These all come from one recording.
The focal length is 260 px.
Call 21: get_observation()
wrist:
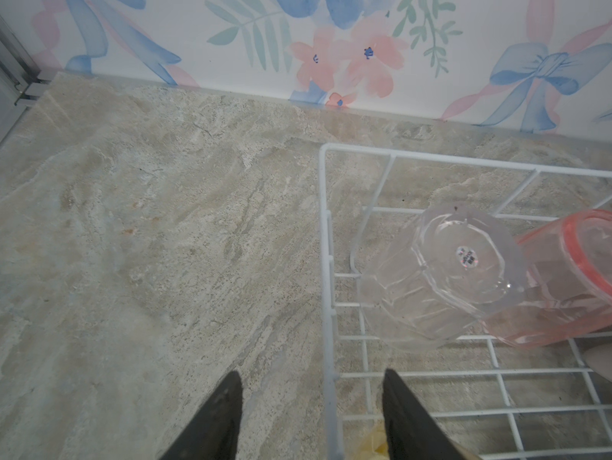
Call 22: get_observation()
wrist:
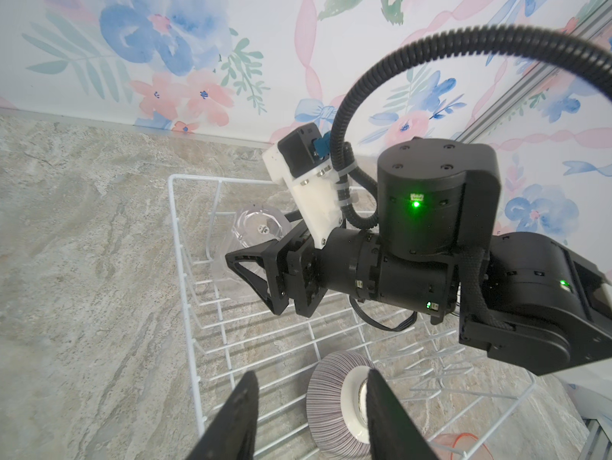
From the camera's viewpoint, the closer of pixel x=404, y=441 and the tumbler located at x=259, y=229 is pixel x=404, y=441.
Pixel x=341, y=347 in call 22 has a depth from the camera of 381 millimetres.
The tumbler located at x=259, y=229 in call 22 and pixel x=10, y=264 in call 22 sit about 247 millimetres from each other.
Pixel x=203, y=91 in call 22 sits 418 millimetres from the camera.
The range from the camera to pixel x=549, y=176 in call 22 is 641 millimetres.
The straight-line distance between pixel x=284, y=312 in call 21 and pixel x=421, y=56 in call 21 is 337 millimetres.
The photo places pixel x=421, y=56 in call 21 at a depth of 329 millimetres.
